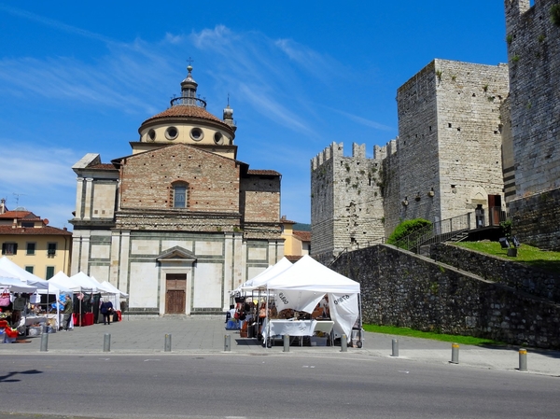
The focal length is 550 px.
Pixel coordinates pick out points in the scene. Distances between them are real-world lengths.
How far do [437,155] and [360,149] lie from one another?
1453cm

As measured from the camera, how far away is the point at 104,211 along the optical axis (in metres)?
39.7

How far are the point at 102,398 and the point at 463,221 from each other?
1012 inches

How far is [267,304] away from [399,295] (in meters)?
9.18

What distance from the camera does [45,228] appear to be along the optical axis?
4891 cm

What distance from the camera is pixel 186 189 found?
39562 millimetres

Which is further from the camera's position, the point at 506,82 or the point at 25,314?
the point at 506,82

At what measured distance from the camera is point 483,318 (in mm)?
18156

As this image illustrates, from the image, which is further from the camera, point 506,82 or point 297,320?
point 506,82

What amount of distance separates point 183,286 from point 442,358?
25764mm

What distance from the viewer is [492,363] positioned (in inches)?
506

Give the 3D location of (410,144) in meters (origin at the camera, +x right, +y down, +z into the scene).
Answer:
(8.28, -4.16, 35.03)

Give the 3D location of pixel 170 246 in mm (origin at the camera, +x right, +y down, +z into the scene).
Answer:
(-7513, 2558, 37719)

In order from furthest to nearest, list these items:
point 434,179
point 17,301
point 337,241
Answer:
point 337,241, point 434,179, point 17,301

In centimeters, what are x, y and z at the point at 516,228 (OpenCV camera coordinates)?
(936, 74, 2178)

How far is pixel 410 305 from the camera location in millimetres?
23328

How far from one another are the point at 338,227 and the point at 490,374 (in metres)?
33.2

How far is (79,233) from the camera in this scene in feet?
125

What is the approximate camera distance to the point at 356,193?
4488 centimetres

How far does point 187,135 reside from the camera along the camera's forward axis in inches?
1692

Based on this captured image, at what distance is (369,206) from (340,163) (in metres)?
4.28

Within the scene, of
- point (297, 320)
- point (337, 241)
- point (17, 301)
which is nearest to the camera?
point (297, 320)

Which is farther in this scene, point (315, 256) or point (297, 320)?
point (315, 256)
